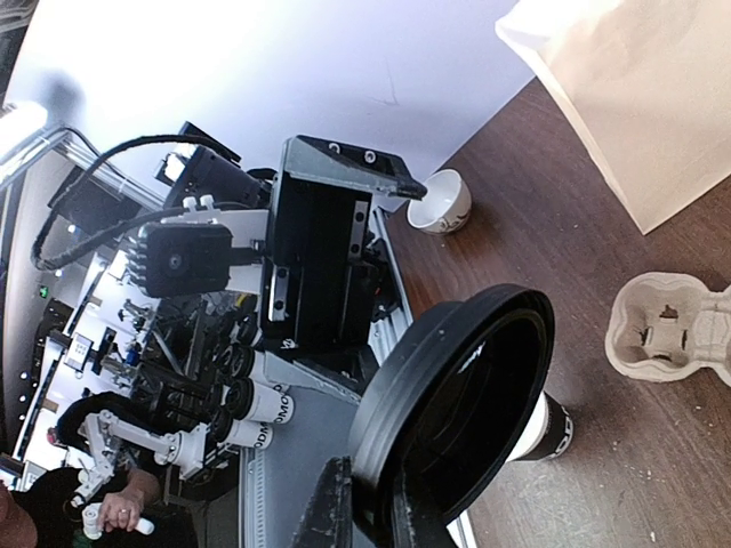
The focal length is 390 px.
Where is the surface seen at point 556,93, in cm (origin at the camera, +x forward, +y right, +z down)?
(29.0, 16.3, -15.7)

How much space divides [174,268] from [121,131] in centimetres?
73.7

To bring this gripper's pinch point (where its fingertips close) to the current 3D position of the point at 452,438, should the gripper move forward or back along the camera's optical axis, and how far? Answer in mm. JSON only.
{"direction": "forward", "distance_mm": 42}

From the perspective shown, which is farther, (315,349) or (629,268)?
(629,268)

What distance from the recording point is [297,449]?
2.254ft

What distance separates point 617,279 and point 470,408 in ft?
1.160

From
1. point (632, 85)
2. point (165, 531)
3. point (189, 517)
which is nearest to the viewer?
point (632, 85)

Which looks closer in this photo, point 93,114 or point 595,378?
point 595,378

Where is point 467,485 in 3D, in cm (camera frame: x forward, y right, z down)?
(12.5, 3.6, 7.9)

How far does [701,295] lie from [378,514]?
0.358 meters

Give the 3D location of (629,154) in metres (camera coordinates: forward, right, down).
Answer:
(0.300, 0.245, -0.111)

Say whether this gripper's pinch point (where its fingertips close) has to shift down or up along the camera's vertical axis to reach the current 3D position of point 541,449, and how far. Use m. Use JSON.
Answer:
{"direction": "down", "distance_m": 0.104}

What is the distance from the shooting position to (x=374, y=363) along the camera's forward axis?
21.0cm

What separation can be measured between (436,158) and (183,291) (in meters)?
0.747

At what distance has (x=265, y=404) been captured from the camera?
2.348 feet

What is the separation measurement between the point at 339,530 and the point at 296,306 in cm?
17.3

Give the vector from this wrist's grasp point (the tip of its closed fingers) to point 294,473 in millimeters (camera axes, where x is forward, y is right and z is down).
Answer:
(567, -148, 329)

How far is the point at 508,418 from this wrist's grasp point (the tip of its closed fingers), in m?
0.063

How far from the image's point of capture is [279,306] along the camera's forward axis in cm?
22.5

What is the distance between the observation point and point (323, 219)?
0.705 feet

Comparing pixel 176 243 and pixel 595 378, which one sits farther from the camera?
pixel 595 378

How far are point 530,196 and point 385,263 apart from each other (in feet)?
1.013

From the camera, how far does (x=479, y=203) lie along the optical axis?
2.096ft

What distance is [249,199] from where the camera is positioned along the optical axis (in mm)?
263

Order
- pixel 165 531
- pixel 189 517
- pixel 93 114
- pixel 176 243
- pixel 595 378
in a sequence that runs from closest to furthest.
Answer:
pixel 176 243 → pixel 595 378 → pixel 93 114 → pixel 165 531 → pixel 189 517

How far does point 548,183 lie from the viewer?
1.754ft

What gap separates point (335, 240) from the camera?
0.224 m
